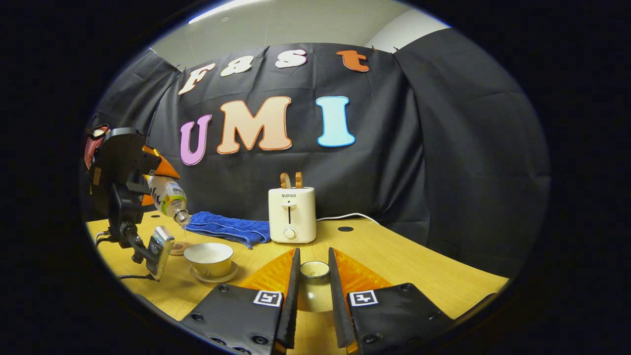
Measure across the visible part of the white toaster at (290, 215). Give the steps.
Physical size: about 13.2 cm
Edges: (269, 216), (315, 214)
Apparent size = sqrt((315 - 269)^2 + (216 - 214)^2) = 46 px
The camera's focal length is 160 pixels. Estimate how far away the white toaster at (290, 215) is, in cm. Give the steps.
Distance = focal length * physical size / apparent size = 160 * 13.2 / 46 = 45.9 cm
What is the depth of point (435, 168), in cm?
58.9
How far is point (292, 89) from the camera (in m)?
0.753
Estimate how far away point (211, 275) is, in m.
0.174
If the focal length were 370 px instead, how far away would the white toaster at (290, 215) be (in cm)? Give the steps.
Distance = focal length * physical size / apparent size = 370 * 13.2 / 46 = 106.2 cm
